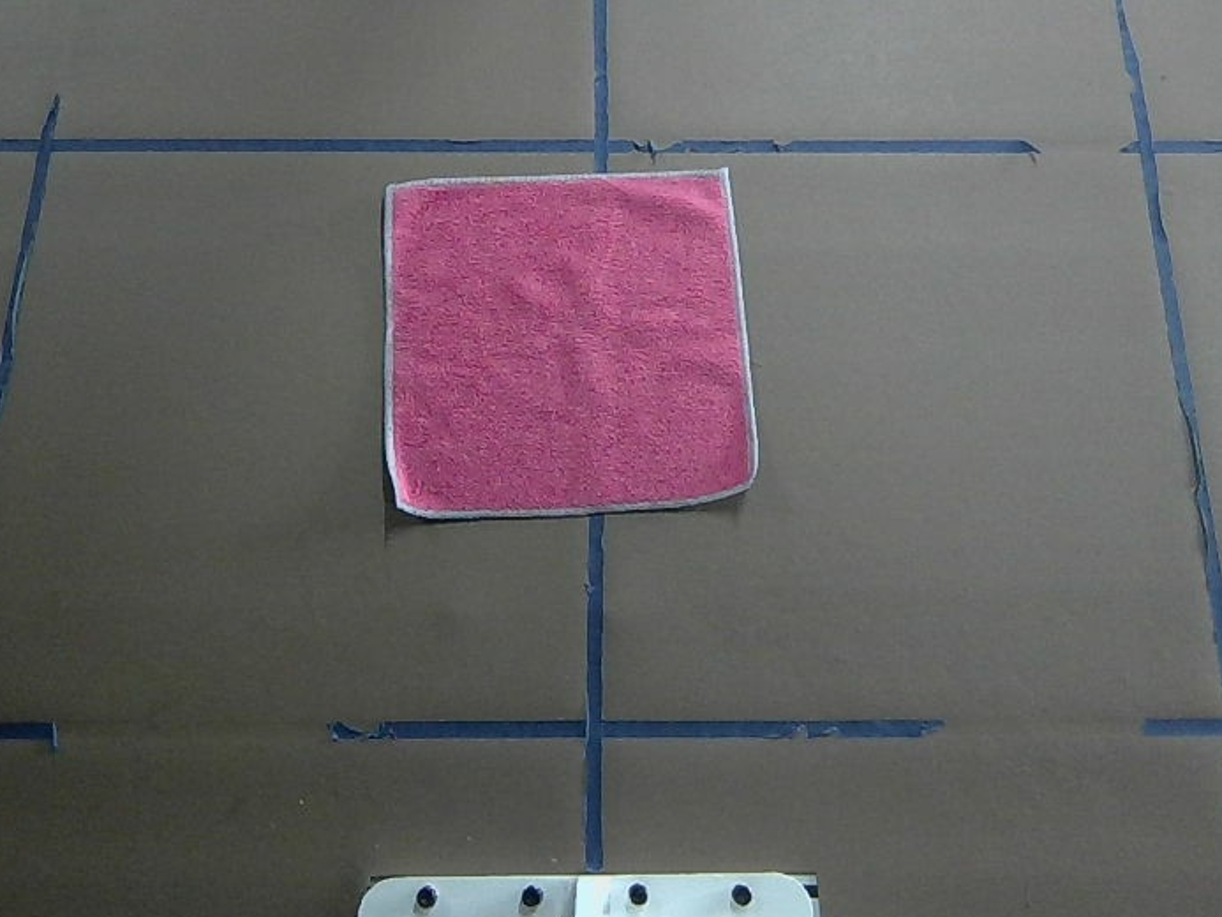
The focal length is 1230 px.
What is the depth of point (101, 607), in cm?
77.9
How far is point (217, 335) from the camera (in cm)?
84.7
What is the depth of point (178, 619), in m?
0.774
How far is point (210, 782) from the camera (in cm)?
74.0
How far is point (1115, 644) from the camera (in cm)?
77.6
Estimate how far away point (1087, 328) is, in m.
0.853
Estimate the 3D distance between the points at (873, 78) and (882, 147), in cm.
6.0
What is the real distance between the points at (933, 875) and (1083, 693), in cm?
14.4
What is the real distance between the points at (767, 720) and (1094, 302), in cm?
36.3
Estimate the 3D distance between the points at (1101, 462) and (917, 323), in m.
0.150
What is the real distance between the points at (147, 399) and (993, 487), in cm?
56.7
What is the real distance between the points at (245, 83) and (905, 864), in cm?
69.1
